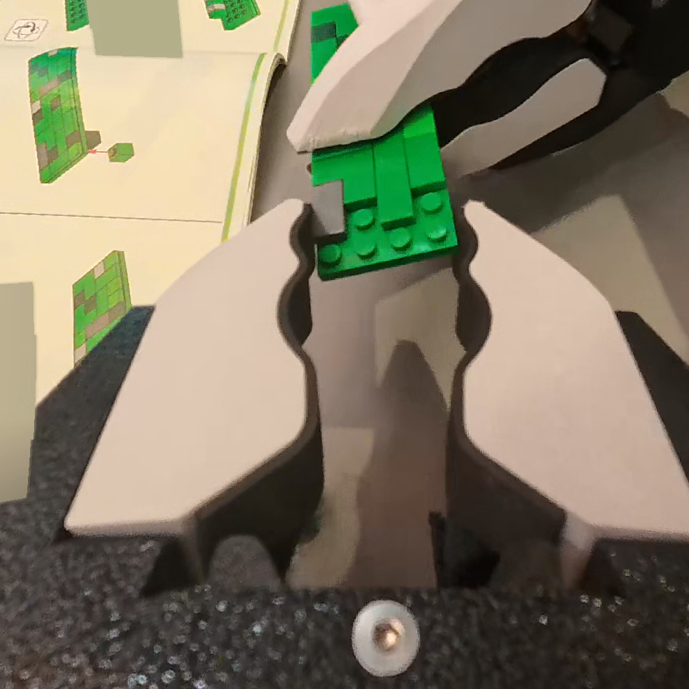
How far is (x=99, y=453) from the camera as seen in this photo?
0.246 ft

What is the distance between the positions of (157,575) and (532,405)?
0.049 meters

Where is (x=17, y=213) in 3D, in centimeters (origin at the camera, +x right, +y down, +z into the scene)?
(-11.8, -5.0, 20.5)

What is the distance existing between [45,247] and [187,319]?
0.136 metres

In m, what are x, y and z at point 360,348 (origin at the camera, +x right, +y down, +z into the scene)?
(0.006, -0.001, 0.178)

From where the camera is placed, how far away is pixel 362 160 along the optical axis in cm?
13.3

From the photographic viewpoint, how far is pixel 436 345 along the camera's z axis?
17.7 centimetres

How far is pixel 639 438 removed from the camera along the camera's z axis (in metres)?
0.073

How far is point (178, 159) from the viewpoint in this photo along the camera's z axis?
8.00 inches

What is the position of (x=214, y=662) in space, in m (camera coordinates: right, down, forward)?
(-0.011, 0.026, 0.054)

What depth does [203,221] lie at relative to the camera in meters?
0.197

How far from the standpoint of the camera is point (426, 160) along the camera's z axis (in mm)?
128

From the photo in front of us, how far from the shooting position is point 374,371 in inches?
6.89

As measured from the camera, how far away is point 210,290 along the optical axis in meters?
0.099
